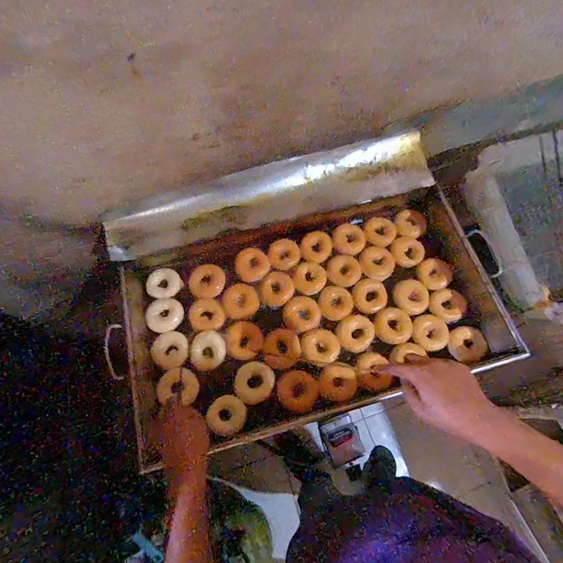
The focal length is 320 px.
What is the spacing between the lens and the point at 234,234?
85.8cm

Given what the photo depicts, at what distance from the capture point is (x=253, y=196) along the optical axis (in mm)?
831

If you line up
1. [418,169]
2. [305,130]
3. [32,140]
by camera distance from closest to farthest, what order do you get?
1. [32,140]
2. [305,130]
3. [418,169]

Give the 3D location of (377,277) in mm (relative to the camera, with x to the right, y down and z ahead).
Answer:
(261, -10, 862)

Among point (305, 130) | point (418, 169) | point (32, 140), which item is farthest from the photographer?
point (418, 169)

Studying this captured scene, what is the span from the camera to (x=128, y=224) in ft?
2.530

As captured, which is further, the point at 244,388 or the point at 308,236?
the point at 308,236

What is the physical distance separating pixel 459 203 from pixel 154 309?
0.836 m

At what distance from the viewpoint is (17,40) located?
0.543 m

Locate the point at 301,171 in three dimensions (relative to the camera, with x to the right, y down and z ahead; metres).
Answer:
(0.052, -0.284, 0.815)

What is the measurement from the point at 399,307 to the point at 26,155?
2.884 ft

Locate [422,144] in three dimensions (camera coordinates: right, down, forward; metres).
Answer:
(0.370, -0.361, 0.832)

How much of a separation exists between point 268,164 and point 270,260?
24.9 cm

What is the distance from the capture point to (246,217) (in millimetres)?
847

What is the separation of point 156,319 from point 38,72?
0.547 m

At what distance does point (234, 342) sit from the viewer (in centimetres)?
80.5

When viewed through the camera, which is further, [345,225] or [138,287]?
[345,225]

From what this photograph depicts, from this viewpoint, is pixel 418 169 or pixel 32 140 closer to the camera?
pixel 32 140

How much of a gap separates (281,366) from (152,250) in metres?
0.444

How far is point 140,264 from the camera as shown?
808mm

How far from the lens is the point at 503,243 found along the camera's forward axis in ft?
2.623

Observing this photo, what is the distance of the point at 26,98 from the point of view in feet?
1.911

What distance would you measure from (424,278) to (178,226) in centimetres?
66.9
